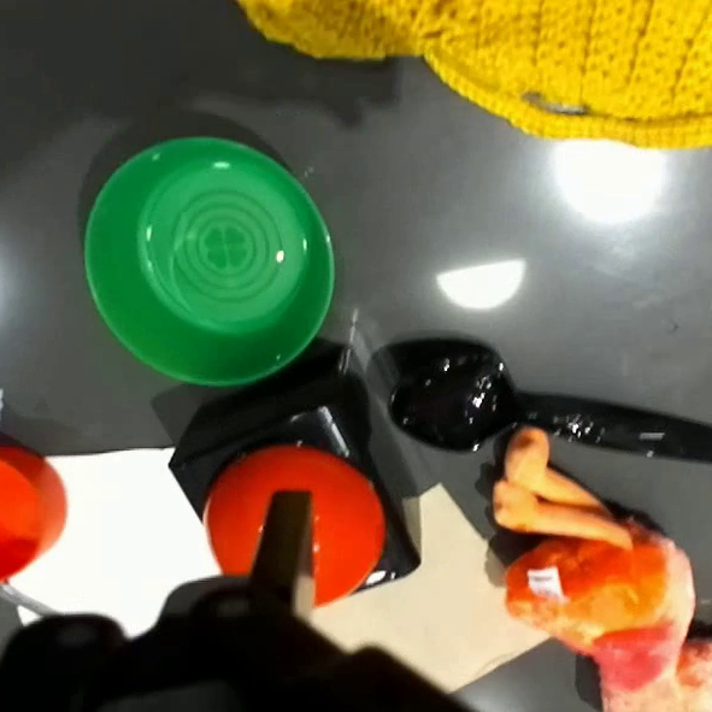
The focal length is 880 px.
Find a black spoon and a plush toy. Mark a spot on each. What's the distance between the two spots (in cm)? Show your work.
Black spoon: at (458, 405), depth ≈ 47.4 cm
Plush toy: at (598, 586), depth ≈ 47.1 cm
Gap in the image plane ≈ 12.2 cm
Depth gap = 47.4 − 47.1 = 0.3 cm
Distance = √(gap in the image plane² + depth gap²) = √(12.2² + 0.3²) = 12.2 cm
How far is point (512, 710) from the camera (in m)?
0.59
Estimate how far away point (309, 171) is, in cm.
45.1
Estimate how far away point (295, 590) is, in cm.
12.7
